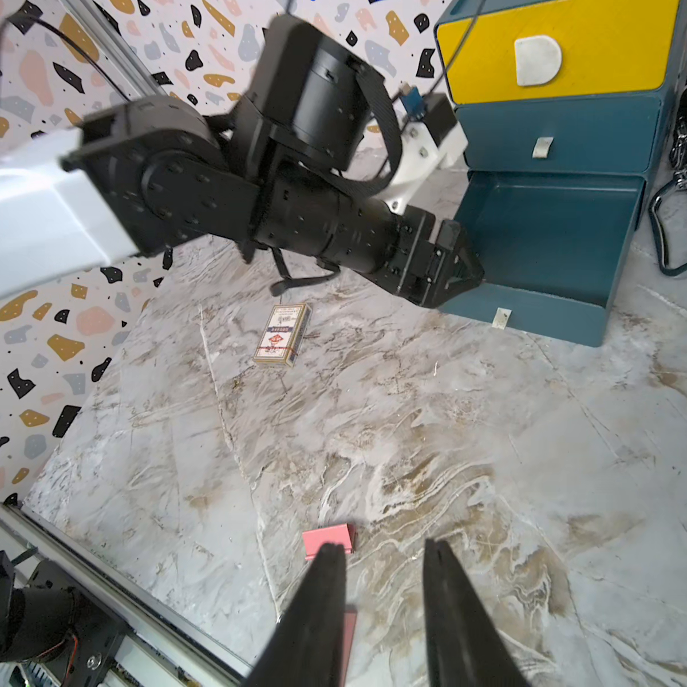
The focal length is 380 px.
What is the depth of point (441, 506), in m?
0.360
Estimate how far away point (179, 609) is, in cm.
41.3
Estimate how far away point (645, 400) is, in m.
0.337
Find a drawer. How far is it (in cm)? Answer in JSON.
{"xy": [612, 36], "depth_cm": 28.4}
